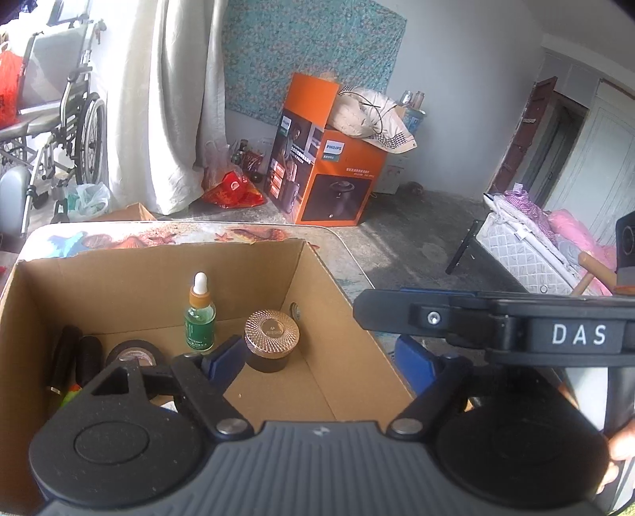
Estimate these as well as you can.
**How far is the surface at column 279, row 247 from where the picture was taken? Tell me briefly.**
Around 315 mm.

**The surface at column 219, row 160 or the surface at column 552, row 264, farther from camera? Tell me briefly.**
the surface at column 219, row 160

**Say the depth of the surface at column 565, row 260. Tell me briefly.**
Its depth is about 1035 mm.

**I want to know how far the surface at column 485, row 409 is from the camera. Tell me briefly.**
61 mm from the camera.

